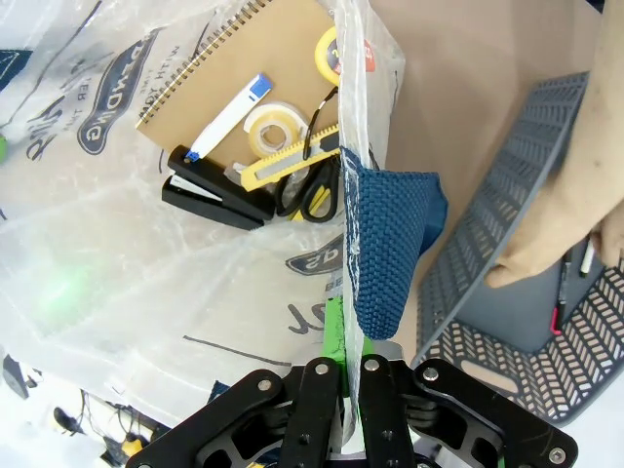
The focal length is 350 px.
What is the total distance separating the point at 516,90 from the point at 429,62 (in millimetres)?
91

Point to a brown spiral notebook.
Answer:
(235,68)

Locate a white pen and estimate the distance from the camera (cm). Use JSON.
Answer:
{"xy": [226, 114], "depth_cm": 29.7}

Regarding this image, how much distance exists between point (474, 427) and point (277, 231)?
10.82 inches

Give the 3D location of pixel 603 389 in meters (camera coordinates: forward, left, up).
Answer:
(0.254, -0.303, -0.154)

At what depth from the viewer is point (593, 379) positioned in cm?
27.5

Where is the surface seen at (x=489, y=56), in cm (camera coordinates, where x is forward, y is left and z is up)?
(27.7, -17.0, 17.8)

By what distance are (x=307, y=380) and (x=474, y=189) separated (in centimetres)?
30.0

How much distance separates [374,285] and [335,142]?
0.214 metres

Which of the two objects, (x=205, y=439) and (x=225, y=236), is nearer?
(x=205, y=439)

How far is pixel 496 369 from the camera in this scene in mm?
336

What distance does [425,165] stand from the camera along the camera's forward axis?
33.3 cm

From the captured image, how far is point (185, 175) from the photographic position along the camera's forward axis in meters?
0.318

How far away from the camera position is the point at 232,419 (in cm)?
8.7

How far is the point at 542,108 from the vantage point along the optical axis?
0.236 meters

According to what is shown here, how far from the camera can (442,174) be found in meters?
0.333

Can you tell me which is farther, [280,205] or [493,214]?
[280,205]

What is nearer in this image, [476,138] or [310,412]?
[310,412]

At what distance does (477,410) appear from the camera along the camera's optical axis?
8.3cm
